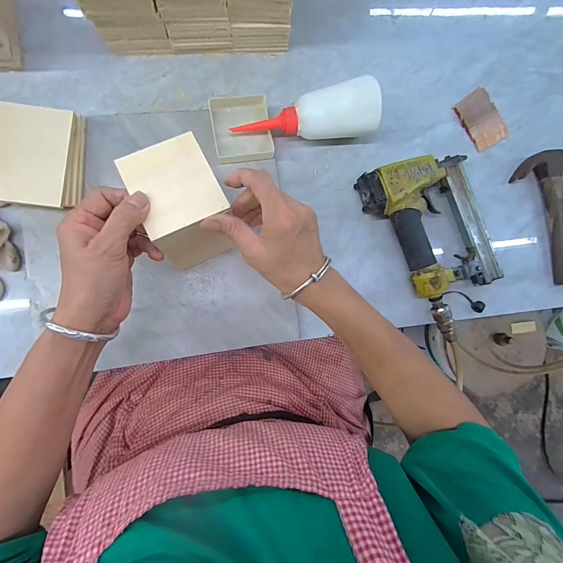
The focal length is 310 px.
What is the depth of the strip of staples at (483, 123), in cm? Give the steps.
Opposite edges: (467, 95), (496, 144)
True size ~ 8.3 cm
Apparent size = sqrt((496 - 467)**2 + (144 - 95)**2) = 57 px
Depth = focal length * true size / apparent size = 310 * 8.3 / 57 = 45.1 cm
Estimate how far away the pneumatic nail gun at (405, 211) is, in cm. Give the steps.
Opposite edges: (431, 155), (473, 284)
True size ~ 17.7 cm
Apparent size = sqrt((473 - 431)**2 + (284 - 155)**2) = 136 px
Depth = focal length * true size / apparent size = 310 * 17.7 / 136 = 40.3 cm
